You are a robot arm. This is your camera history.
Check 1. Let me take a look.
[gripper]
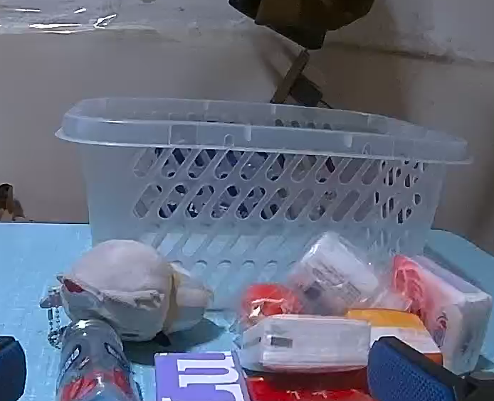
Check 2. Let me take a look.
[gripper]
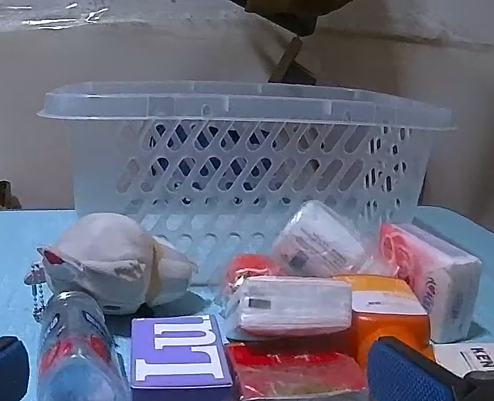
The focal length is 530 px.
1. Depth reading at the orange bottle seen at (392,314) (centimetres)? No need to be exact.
approx. 25 cm
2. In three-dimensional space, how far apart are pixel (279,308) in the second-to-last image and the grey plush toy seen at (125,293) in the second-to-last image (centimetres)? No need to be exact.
approx. 10 cm
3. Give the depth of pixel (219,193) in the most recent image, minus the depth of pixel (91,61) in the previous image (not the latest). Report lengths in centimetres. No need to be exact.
-75 cm
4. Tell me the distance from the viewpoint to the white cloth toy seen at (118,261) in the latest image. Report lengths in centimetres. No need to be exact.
approx. 27 cm
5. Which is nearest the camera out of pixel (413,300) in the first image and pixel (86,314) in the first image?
pixel (86,314) in the first image
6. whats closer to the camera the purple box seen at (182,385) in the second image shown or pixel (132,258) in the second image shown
the purple box seen at (182,385) in the second image shown
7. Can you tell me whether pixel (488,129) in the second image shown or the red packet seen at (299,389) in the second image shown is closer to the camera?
the red packet seen at (299,389) in the second image shown
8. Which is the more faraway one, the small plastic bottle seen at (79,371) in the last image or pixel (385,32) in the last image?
pixel (385,32) in the last image
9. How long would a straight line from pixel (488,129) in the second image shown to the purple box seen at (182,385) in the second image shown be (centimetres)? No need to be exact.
approx. 129 cm
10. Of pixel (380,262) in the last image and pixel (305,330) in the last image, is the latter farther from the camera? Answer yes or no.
no
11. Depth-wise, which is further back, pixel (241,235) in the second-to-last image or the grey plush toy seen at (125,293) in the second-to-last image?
pixel (241,235) in the second-to-last image
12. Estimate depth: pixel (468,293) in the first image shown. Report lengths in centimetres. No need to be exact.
approx. 29 cm
